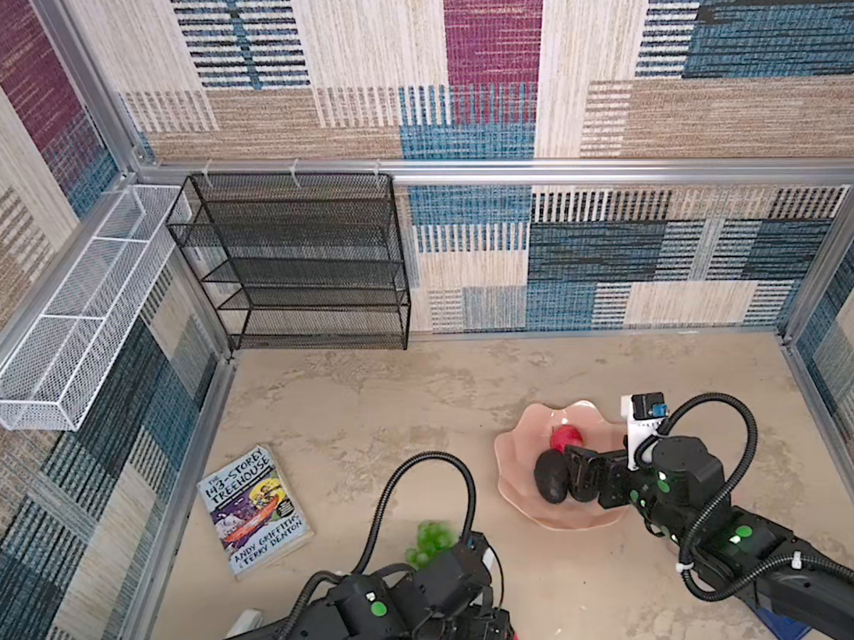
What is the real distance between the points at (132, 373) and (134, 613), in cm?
38.2
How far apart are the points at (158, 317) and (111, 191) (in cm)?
22.2
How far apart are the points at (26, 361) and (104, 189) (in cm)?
34.6
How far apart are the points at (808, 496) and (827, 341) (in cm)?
34.8
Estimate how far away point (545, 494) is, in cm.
95.1
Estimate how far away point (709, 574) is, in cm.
59.8
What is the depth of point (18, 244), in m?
0.731
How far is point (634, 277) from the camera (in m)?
1.178
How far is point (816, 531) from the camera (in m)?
0.950
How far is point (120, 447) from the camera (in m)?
0.919
